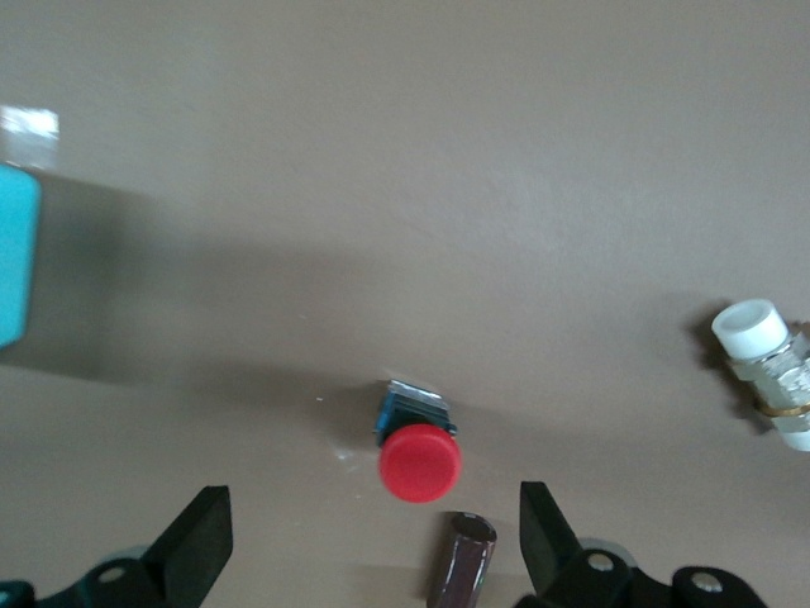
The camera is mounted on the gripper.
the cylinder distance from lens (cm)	30
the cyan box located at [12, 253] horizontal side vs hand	left
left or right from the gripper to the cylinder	right
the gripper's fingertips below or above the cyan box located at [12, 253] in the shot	below
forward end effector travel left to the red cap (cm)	6
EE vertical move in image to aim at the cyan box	up
